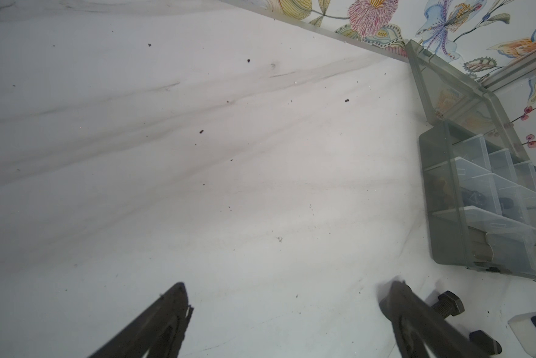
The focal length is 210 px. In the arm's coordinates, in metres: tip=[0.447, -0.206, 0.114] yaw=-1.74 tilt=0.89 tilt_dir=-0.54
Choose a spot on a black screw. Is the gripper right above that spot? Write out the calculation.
Black screw: pixel (447, 306)
Spot straight below the gripper: (243, 276)
Offset right in the image: about 0.242 m
Offset up in the image: about -0.038 m
Image right, in the arm's axes = (cos(yaw), sin(yaw)) = (cos(-1.74), sin(-1.74)) = (-0.168, -0.986)
Image up, in the arm's axes = (-sin(yaw), cos(yaw)) = (0.986, -0.168)
Move = offset right * image right + offset up * image up = 0.242 * (-0.168, -0.986) + (-0.038) * (0.986, -0.168) = (-0.078, -0.232) m
Target = tip + move = (0.447, -0.206) + (-0.078, -0.232) = (0.369, -0.438) m
Distance to move = sqrt((-0.078)^2 + (-0.232)^2) = 0.245 m
Lined up (within 0.02 m)? 0.245 >= 0.02, so no
